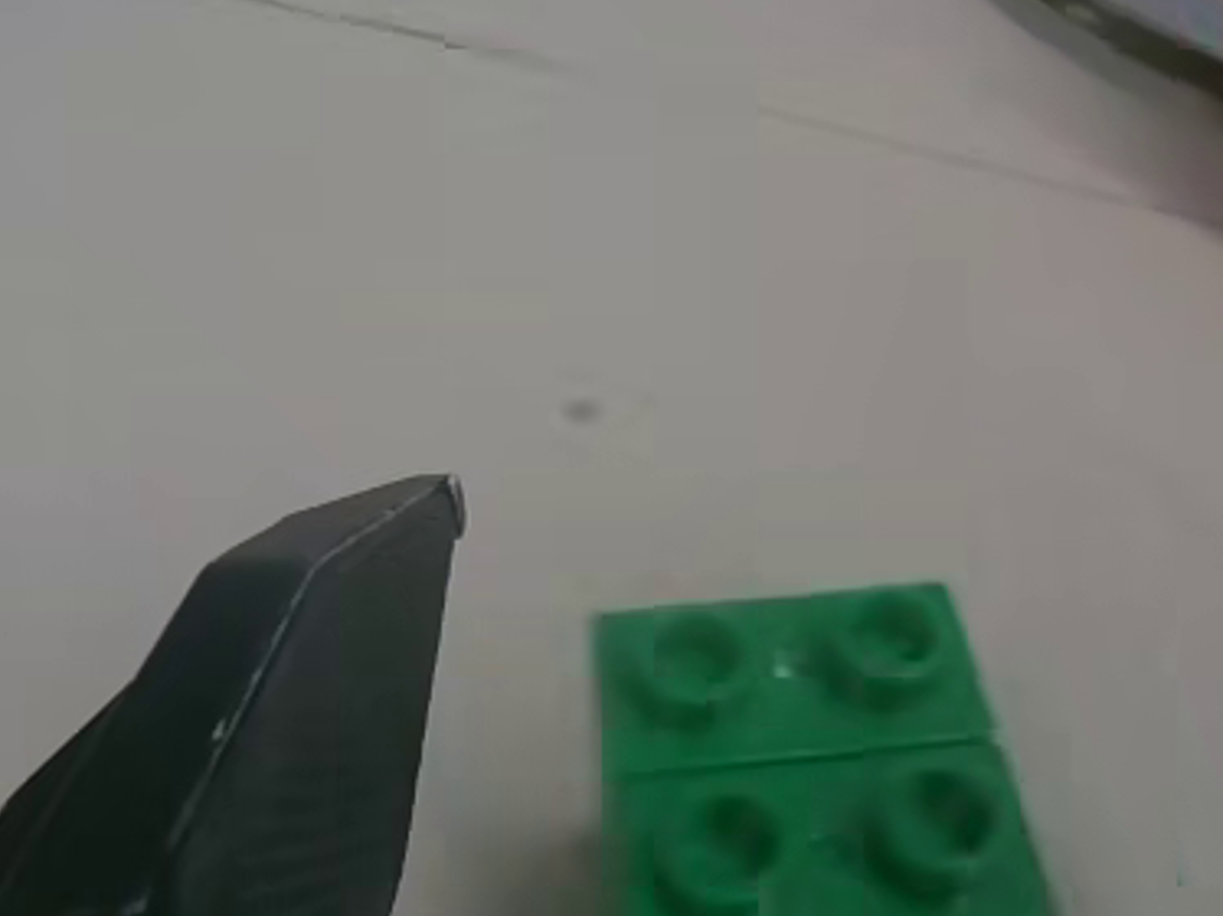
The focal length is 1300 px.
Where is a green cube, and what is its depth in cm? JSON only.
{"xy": [819, 842], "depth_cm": 9.9}
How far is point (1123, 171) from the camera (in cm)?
22.2
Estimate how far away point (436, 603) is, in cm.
9.5
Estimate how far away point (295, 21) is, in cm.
22.9
